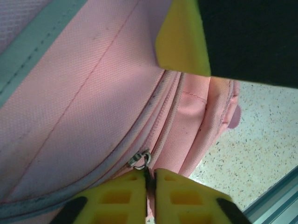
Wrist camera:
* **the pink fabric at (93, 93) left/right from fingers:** left by 2.5cm
